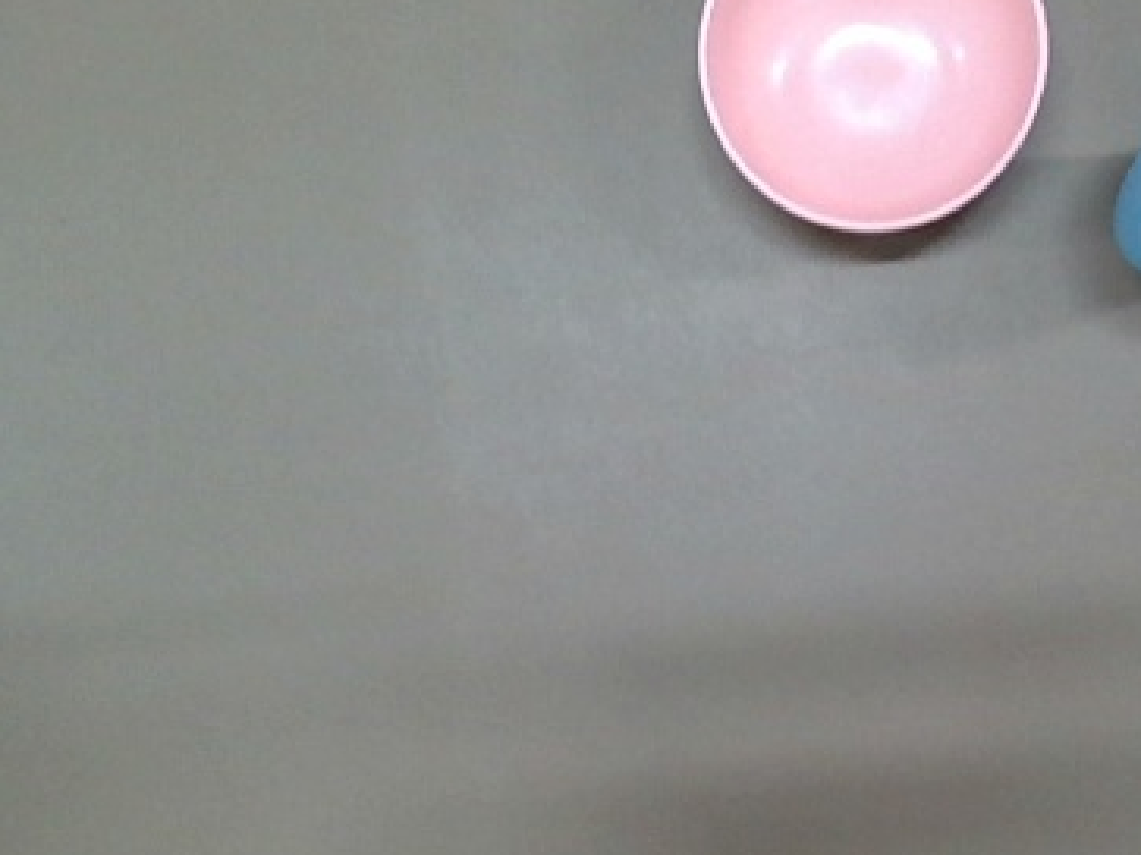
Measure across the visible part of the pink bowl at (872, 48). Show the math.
Actual size ≈ 13.5 cm
Edges: (699, 53), (1045, 53)
Apparent size = 1045 - 699 = 346 px
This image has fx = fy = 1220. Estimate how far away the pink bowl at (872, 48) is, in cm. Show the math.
Depth = focal length × actual size / apparent size = 1220 × 13.5 / 346 = 47.6 cm
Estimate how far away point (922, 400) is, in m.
0.538
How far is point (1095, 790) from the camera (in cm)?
55.5
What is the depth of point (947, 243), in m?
0.531
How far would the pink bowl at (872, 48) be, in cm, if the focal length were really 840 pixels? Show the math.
Depth = focal length × actual size / apparent size = 840 × 13.5 / 346 = 32.8 cm
